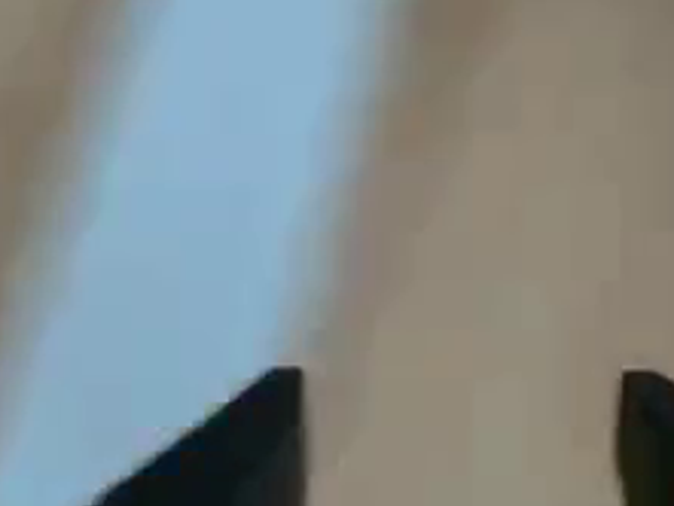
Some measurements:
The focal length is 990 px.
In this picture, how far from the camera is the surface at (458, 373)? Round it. approx. 18 centimeters
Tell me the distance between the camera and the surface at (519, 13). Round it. approx. 21 centimeters
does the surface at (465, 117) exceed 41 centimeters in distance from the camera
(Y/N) N
